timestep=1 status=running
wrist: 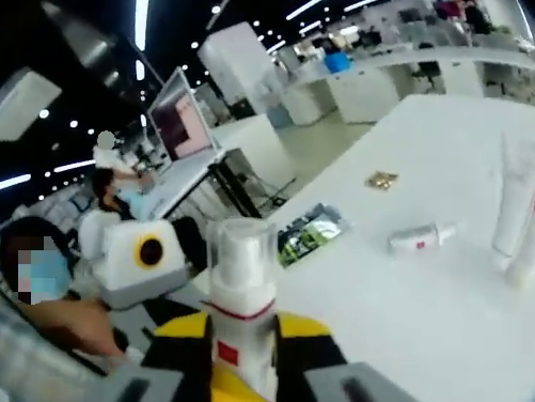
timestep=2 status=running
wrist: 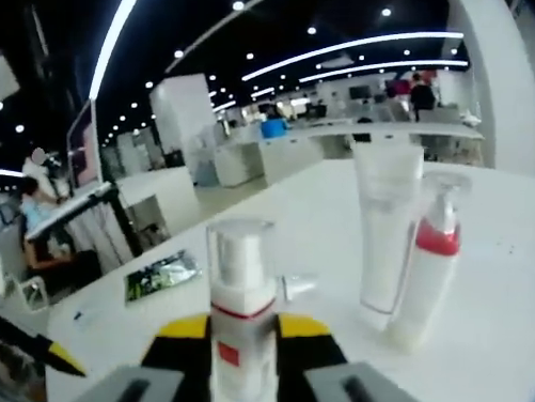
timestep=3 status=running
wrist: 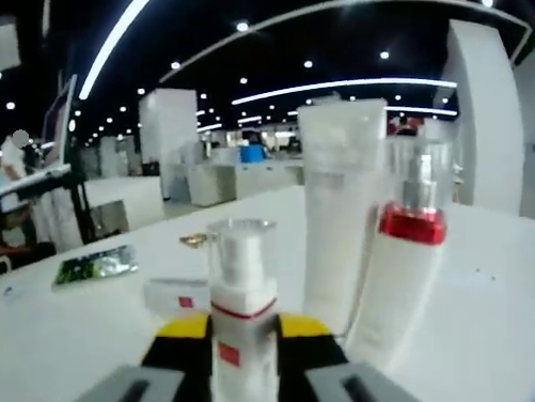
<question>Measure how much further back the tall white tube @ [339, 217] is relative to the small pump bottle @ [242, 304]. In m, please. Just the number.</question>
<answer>0.03</answer>
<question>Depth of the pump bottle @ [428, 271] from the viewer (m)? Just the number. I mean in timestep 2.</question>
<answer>0.13</answer>
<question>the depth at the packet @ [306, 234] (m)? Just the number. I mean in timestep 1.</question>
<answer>0.44</answer>
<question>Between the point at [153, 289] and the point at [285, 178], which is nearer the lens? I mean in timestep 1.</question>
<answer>point at [153, 289]</answer>
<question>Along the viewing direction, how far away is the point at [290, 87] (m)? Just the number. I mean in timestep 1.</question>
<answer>3.28</answer>
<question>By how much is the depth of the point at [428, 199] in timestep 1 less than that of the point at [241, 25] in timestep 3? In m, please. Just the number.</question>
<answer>1.76</answer>
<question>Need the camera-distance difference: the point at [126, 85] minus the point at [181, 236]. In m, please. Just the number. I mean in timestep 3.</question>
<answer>3.07</answer>
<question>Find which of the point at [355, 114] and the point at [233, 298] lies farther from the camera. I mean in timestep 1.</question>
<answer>point at [355, 114]</answer>
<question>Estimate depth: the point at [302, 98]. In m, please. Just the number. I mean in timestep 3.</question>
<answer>5.34</answer>
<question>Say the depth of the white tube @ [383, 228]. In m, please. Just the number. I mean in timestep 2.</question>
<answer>0.16</answer>
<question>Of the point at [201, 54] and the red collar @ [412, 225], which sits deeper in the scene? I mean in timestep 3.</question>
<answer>point at [201, 54]</answer>
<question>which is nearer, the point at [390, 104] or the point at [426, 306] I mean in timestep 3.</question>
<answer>point at [426, 306]</answer>
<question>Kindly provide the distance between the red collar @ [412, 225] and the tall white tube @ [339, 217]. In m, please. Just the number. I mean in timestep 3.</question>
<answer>0.04</answer>
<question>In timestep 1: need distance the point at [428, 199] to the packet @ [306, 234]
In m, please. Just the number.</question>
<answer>0.25</answer>
